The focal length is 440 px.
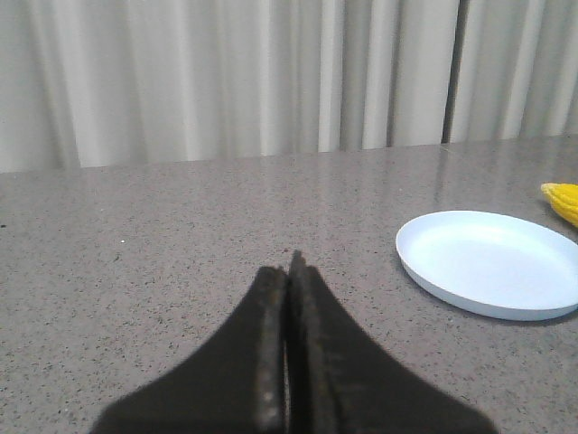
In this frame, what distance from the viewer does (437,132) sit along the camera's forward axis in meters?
0.852

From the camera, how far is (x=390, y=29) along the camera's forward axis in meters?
0.763

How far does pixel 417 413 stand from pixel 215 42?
0.744 metres

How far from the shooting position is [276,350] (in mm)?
79

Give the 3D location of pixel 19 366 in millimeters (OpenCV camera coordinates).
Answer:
(-205, 129, 339)

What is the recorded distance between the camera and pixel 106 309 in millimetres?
400

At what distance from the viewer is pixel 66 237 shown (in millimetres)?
528

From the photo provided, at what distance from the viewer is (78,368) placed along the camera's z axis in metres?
0.337

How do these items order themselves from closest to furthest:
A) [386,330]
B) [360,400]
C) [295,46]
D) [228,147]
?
[360,400] < [386,330] < [295,46] < [228,147]

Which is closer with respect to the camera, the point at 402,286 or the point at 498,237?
the point at 402,286

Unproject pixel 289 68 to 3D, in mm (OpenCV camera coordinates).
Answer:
(-1, -223, 770)

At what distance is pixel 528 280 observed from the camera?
1.397 feet

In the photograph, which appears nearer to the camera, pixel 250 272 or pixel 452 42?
pixel 250 272

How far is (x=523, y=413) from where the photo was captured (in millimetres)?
295

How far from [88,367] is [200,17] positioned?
554 mm

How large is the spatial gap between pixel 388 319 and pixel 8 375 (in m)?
0.299

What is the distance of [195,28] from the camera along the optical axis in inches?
27.90

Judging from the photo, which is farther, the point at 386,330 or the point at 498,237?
the point at 498,237

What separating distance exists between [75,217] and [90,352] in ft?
0.905

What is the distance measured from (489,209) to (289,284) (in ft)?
1.757

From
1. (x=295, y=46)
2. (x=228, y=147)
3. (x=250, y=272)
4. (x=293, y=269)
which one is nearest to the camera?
(x=293, y=269)

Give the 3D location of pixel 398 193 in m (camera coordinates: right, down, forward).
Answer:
(0.157, -0.006, 0.638)

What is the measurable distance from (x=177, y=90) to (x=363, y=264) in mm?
459
